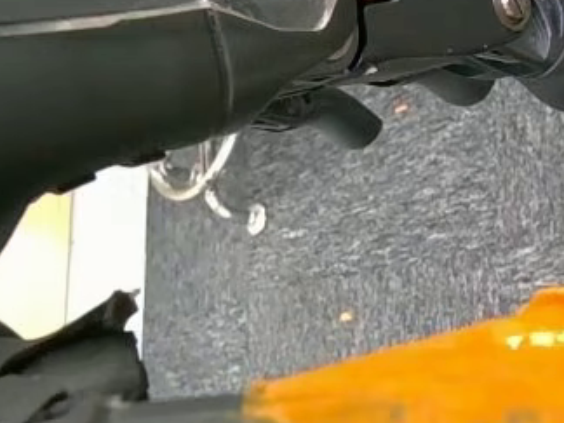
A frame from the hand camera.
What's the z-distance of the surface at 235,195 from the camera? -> Roughly 118.4 cm from the viewpoint.
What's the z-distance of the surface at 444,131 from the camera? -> Roughly 84.0 cm from the viewpoint.
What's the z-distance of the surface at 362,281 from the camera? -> Roughly 92.5 cm from the viewpoint.
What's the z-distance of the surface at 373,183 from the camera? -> Roughly 93.2 cm from the viewpoint.
